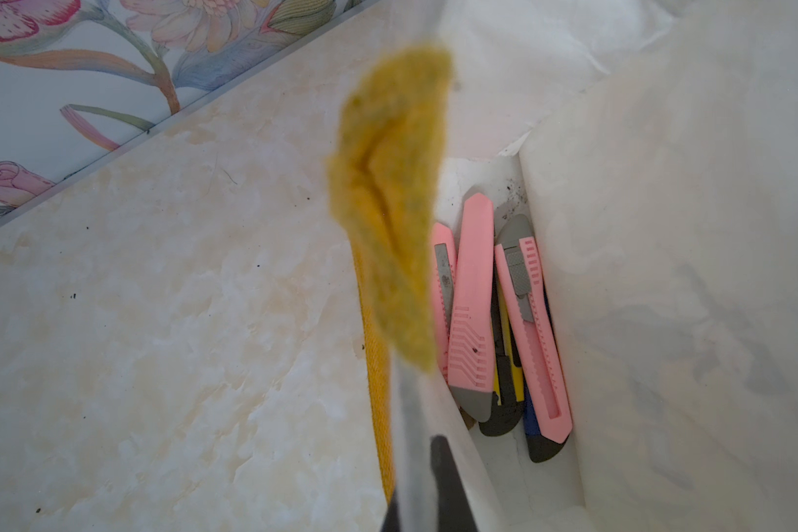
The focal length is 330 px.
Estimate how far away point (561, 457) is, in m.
0.248
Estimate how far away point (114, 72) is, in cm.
27.3
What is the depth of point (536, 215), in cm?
24.8
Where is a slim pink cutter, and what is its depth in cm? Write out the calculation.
Location: (517, 251)
Edges: (513, 334), (551, 326)
Apparent size = √((551 - 513)² + (334 - 326)²) = 39 px
Real size ≈ 2.7 cm
Depth = focal length · real size / apparent size = 330 · 2.7 / 39 = 22.8 cm
